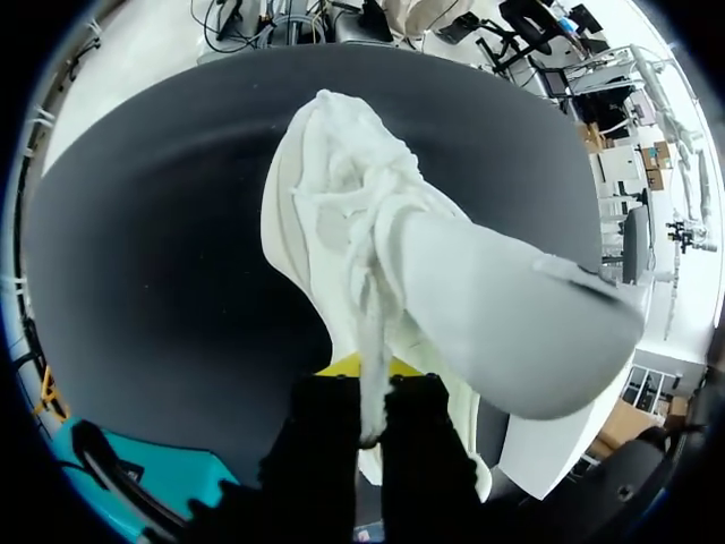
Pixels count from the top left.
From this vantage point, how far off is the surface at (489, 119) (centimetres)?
23.0 cm

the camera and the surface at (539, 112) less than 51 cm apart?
yes

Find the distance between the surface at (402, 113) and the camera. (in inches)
7.8 in

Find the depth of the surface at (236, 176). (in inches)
6.4 in

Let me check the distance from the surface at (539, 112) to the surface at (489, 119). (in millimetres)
171 mm

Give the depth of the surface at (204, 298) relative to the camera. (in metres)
0.161 m

